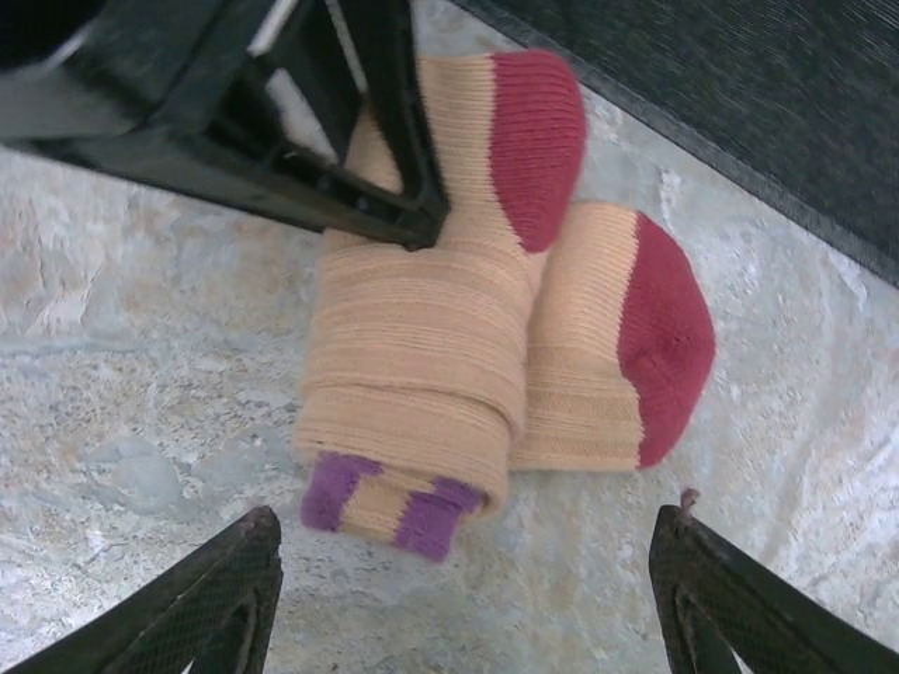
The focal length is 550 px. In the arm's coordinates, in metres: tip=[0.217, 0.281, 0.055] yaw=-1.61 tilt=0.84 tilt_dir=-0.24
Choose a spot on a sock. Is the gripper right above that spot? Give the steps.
Sock: pixel (413, 386)
Where the gripper would land: (450, 539)
Error right in the image ≈ -0.009 m
Error up in the image ≈ 0.029 m
Image right, in the arm's axes = (cos(yaw), sin(yaw)) = (cos(-1.61), sin(-1.61)) = (-0.039, -0.999)
Image up, in the arm's axes = (-sin(yaw), cos(yaw)) = (0.999, -0.039)
Move = error right · image right + error up · image up = -0.009 · (-0.039, -0.999) + 0.029 · (0.999, -0.039) = (0.029, 0.008) m
Target = tip + move = (0.217, 0.281) + (0.029, 0.008) = (0.246, 0.289) m
Distance to move = √(0.029² + 0.008²) = 0.030 m
Lined up (within 0.02 m)? 0.030 ≥ 0.02, so no
